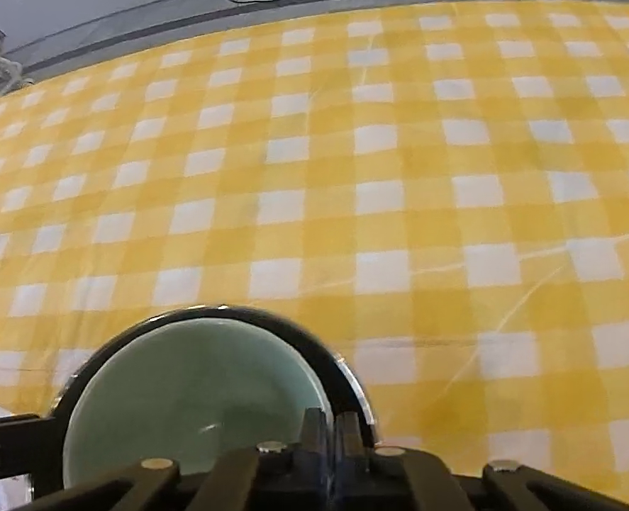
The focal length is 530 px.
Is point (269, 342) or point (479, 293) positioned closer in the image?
point (269, 342)

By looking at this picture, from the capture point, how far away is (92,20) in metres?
1.602

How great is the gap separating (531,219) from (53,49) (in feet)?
5.718

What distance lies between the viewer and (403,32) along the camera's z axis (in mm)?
461

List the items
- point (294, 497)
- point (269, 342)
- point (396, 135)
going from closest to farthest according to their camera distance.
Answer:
point (294, 497), point (269, 342), point (396, 135)

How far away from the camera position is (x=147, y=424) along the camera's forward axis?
17.2 cm

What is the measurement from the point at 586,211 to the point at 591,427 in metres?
0.143

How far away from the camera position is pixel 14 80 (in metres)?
1.375

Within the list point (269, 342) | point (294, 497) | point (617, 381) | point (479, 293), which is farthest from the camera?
point (479, 293)

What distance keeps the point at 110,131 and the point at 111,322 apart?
0.208 meters

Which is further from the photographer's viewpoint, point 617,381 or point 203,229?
point 203,229

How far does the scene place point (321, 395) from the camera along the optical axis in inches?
6.06

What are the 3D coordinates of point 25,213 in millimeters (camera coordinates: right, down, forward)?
(-249, -40, 411)

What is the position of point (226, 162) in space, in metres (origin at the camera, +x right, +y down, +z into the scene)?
(-0.066, -0.070, 0.392)

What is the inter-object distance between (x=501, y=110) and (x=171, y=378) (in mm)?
316

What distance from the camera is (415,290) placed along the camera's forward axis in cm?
29.8

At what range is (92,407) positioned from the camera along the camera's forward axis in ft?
0.533

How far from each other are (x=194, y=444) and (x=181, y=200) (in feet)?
0.767

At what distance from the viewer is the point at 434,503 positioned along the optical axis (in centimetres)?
7.3

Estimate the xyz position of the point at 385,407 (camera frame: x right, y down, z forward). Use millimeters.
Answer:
(36, 77, 260)

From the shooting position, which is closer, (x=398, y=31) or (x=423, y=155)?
(x=423, y=155)

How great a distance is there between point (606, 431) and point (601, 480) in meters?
0.026

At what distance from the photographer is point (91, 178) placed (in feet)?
1.365
